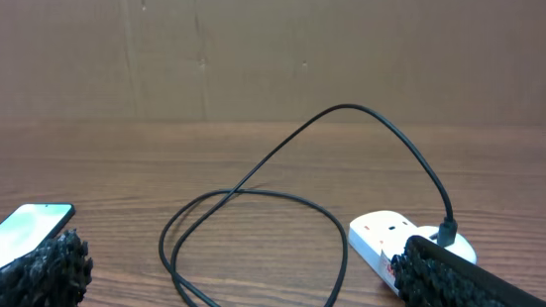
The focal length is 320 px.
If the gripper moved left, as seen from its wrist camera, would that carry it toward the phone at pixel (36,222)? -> yes
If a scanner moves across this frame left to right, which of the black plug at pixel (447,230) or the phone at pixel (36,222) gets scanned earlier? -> the phone
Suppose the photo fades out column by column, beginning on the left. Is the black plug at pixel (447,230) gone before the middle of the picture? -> no
